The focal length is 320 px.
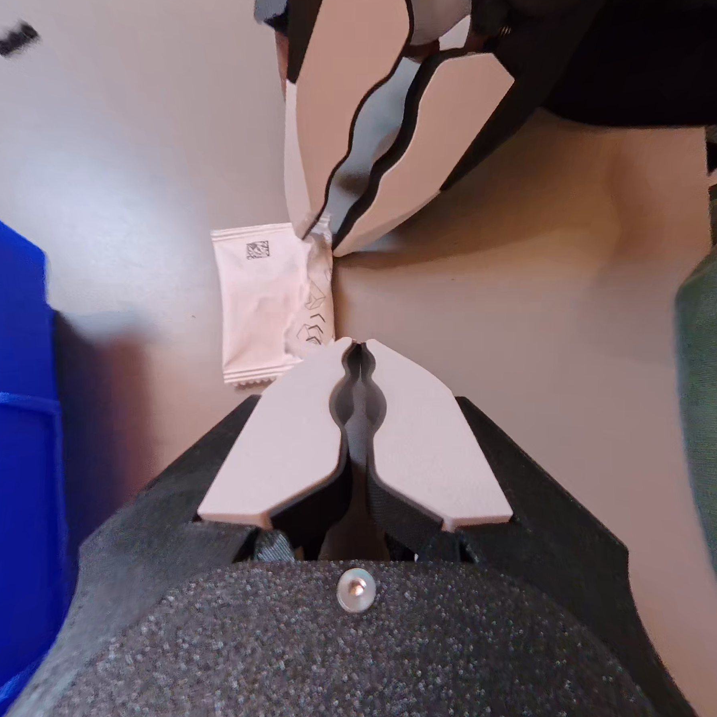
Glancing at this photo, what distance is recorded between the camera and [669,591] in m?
0.131

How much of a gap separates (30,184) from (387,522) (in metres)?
0.233

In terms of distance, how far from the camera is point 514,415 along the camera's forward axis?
0.488 feet

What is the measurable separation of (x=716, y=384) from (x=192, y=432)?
0.759 ft

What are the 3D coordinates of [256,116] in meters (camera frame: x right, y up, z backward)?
(-0.056, 0.134, -0.185)

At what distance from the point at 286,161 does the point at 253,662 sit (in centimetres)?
14.7

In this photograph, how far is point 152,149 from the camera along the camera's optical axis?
0.177 m

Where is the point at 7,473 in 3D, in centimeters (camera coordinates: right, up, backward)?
(-10.3, -3.4, -9.5)

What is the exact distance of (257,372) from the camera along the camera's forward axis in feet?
0.489

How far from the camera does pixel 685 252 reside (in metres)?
0.174

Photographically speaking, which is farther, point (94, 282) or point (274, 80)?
point (274, 80)

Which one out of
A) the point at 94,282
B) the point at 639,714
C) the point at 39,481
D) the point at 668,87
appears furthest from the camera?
the point at 668,87

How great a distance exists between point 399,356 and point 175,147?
171mm

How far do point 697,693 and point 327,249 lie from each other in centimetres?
24.1

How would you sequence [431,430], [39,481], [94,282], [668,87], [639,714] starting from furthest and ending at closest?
[668,87] > [94,282] > [39,481] > [431,430] > [639,714]

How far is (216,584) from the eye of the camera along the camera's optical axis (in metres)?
0.048

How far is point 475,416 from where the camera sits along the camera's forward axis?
0.087m

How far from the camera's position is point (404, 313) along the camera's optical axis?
0.523ft

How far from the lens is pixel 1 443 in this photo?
3.78 inches

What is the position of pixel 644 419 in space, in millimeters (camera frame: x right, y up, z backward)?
(135, -29, -150)

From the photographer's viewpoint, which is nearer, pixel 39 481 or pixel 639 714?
pixel 639 714

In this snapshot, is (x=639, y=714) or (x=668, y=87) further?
(x=668, y=87)

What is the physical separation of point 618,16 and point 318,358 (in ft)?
0.876
